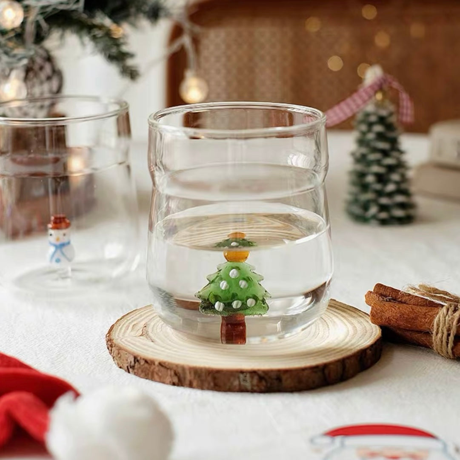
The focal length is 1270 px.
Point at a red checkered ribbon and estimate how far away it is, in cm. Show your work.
Pixel: (366, 96)
Opposite edges: (325, 112), (408, 95)
Apparent size = √((408 − 325)² + (112 − 95)²) = 85 px
Physical size ≈ 5.4 cm
Depth = focal length × physical size ÷ apparent size = 1270 × 5.4 ÷ 85 = 80.7 cm
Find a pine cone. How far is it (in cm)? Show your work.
Pixel: (38, 85)
Opposite edges: (27, 117), (49, 52)
Apparent size = √((49 − 27)² + (117 − 52)²) = 69 px
Physical size ≈ 4.3 cm
Depth = focal length × physical size ÷ apparent size = 1270 × 4.3 ÷ 69 = 79.1 cm
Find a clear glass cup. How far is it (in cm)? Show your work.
Pixel: (238, 220)
Opposite edges: (237, 102), (240, 343)
Apparent size = √((240 − 237)² + (343 − 102)²) = 241 px
Physical size ≈ 11.1 cm
Depth = focal length × physical size ÷ apparent size = 1270 × 11.1 ÷ 241 = 58.5 cm
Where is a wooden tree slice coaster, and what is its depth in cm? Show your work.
Pixel: (248, 362)
Opposite edges: (110, 352), (379, 352)
Apparent size = 379 − 110 = 269 px
Physical size ≈ 12.2 cm
Depth = focal length × physical size ÷ apparent size = 1270 × 12.2 ÷ 269 = 57.6 cm
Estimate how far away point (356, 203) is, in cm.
80.8
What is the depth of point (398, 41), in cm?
107.0
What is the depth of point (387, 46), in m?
1.071
